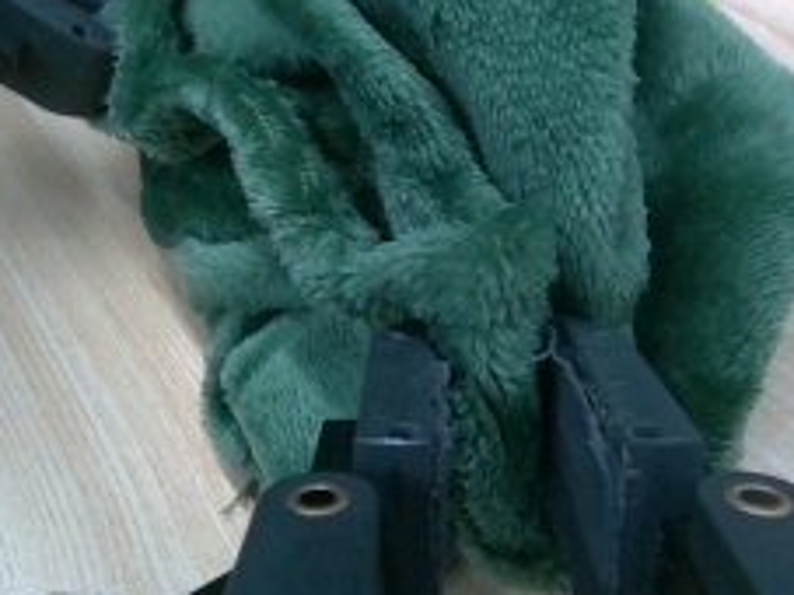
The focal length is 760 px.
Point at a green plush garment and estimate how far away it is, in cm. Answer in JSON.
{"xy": [466, 131], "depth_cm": 10.4}
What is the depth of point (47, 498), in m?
0.157
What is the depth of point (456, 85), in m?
0.101
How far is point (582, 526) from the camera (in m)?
0.080
